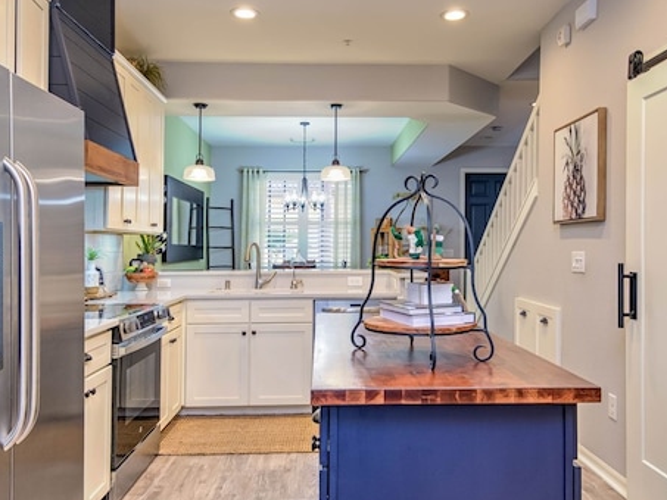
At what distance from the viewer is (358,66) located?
4392 millimetres

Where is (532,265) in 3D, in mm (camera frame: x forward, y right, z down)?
(3663, 1361, 105)

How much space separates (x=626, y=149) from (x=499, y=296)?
6.76 feet

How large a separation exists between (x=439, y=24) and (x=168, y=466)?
3197 mm

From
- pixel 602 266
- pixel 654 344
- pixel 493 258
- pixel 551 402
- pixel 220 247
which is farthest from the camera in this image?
pixel 220 247

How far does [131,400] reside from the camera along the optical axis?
2786 millimetres

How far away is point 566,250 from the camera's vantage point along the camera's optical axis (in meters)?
3.15

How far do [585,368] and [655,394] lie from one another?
26.7 inches

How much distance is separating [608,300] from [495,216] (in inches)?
83.7

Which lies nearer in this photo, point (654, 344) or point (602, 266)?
point (654, 344)

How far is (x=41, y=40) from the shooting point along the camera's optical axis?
2.36m

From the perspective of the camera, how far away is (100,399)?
2429mm

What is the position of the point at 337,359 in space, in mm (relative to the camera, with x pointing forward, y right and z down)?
(1652, 15, 334)

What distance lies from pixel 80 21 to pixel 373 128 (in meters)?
4.48

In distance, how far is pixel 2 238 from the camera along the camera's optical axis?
1.33m

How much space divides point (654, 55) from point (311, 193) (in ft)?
20.0

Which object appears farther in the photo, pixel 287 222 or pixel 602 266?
pixel 287 222

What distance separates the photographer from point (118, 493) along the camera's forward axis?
104 inches

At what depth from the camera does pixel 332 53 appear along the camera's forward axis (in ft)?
13.6

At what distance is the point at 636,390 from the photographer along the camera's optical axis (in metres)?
2.40

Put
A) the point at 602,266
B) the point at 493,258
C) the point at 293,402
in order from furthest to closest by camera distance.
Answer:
the point at 493,258 → the point at 293,402 → the point at 602,266

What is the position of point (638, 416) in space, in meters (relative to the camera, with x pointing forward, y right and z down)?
(2.39, 1.36, 0.75)

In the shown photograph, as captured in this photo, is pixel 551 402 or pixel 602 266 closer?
pixel 551 402
